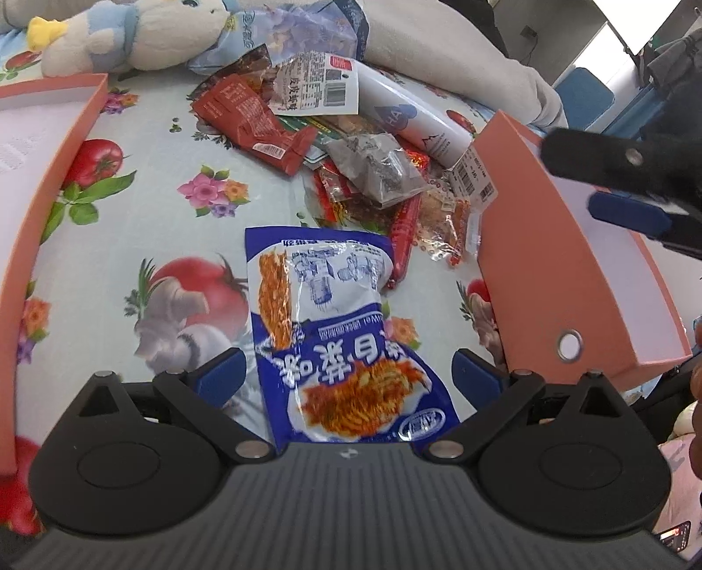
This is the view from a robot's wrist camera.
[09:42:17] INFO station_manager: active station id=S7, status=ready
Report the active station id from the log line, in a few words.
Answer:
S7
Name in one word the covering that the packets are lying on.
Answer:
Tablecloth
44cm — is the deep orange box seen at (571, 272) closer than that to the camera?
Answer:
Yes
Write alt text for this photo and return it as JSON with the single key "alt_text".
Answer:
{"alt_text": "A black gripper facing a blue and white snack packet, with more packaged snacks piled behind it."}
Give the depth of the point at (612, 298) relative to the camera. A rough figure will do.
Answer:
Approximately 17cm
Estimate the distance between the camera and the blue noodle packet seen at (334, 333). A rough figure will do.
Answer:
Approximately 20cm
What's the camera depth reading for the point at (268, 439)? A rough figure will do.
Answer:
Approximately 16cm
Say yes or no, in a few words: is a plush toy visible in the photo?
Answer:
Yes, a plush toy is visible.
